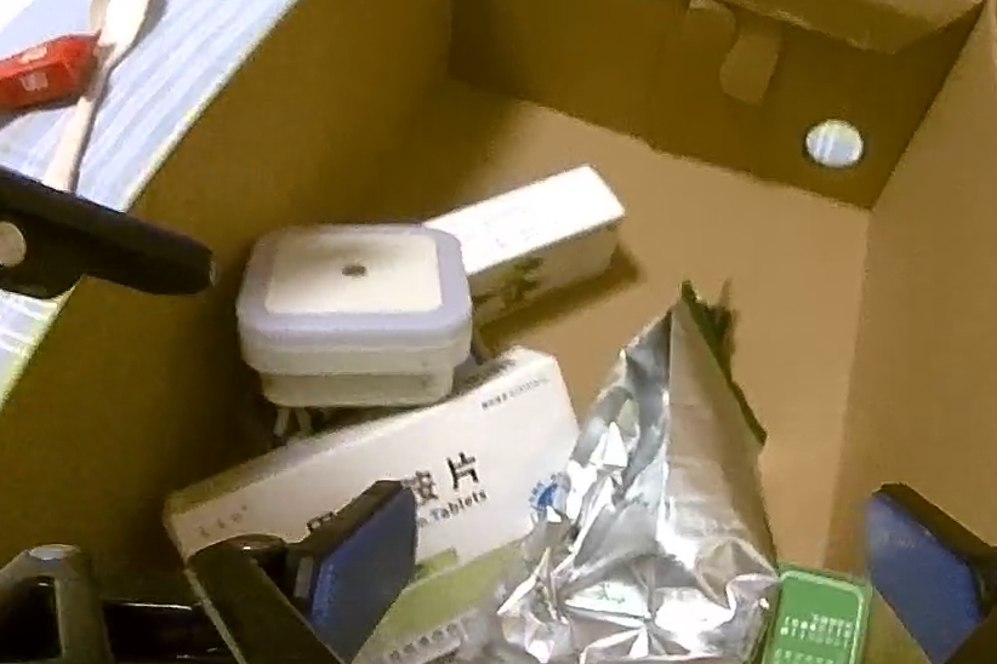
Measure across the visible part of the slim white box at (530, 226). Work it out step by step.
Actual size ≈ 4.1 cm
Opposite edges: (515, 190), (557, 289)
Size in pixels = √((557 − 515)² + (289 − 190)²) = 108 px
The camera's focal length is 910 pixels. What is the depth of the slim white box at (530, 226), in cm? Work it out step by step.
Depth = focal length × actual size ÷ size in pixels = 910 × 4.1 ÷ 108 = 34.5 cm
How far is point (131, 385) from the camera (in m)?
0.206
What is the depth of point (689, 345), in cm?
27.3
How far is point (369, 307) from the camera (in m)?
0.235
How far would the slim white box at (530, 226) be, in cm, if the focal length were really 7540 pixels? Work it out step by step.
Depth = focal length × actual size ÷ size in pixels = 7540 × 4.1 ÷ 108 = 286.2 cm
